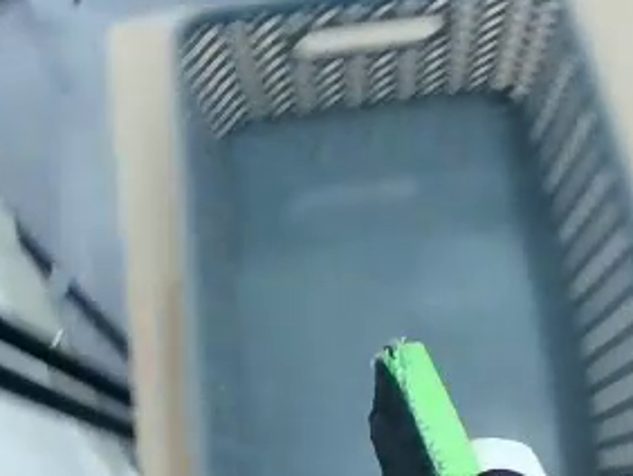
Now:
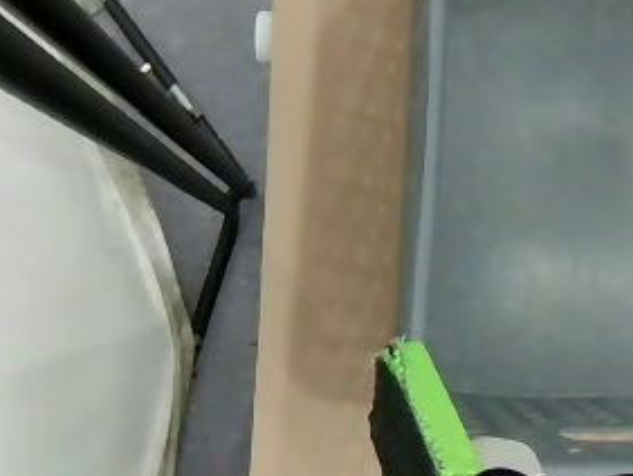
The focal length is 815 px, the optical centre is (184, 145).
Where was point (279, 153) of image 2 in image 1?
[142, 395]
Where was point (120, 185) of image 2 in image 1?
[100, 459]
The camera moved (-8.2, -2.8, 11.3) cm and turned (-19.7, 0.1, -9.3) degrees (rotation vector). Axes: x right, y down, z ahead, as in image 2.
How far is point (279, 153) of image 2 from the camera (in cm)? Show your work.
Match in image 1: (142, 395)
Lens distortion: too large to triangulate
Depth by eye ≈ 39.0 cm
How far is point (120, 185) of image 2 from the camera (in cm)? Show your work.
Match in image 1: (100, 459)
Lens distortion: too large to triangulate
Depth by eye ≈ 120.6 cm
